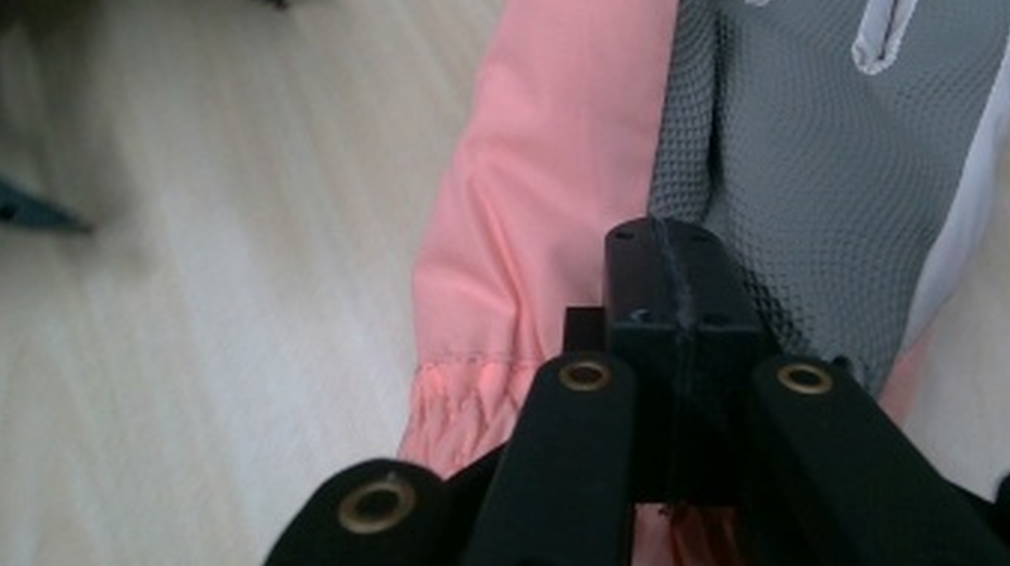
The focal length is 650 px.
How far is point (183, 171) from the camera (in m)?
0.171
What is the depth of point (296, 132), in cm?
17.1
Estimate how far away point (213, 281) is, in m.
0.155
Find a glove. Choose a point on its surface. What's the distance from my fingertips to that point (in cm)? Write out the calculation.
Where the fingertips would meet: at (643, 260), depth ≈ 11.2 cm
Glove: at (850, 58), depth ≈ 14.8 cm
Forward = object depth - fingertip depth = 14.8 - 11.2 = 3.6 cm
Right of the fingertips ≈ 5.0 cm
Down from the fingertips ≈ -4.4 cm
Total distance = sqrt(forward^2 + right^2 + down^2) = sqrt(3.6^2 + 5.0^2 + (-4.4)^2) = 7.6 cm
